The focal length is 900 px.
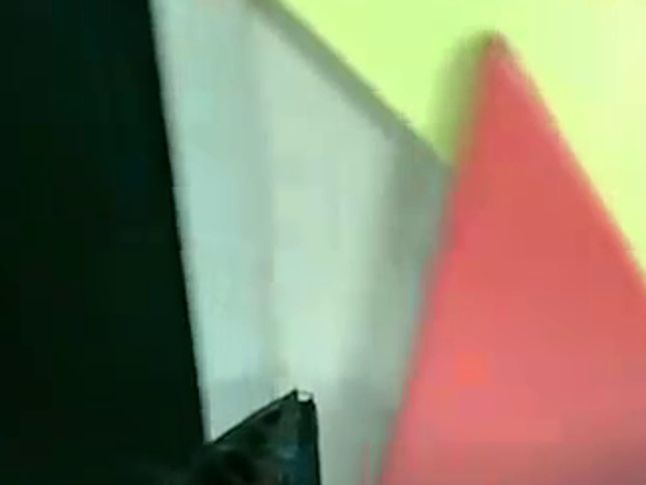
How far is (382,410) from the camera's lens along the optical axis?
0.457ft

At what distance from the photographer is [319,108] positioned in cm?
12.1

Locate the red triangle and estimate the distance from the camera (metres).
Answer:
[531, 354], 0.127 metres

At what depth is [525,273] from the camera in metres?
0.12

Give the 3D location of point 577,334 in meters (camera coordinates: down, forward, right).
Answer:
(0.013, 0.125, 0.036)

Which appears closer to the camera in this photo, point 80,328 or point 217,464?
point 217,464

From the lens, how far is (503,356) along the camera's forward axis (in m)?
0.13

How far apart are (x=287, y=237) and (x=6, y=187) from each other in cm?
4.0

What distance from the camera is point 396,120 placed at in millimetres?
120

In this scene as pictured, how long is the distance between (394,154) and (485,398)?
1.52 inches

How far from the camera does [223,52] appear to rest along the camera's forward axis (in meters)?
0.12

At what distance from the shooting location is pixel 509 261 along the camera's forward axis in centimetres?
12.1

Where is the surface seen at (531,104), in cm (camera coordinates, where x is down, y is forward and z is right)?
(-1.7, 11.3, 2.6)

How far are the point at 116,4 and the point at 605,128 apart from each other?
0.06 metres

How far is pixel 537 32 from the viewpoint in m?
0.11

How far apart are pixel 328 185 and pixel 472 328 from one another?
0.093ft

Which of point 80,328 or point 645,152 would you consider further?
point 80,328
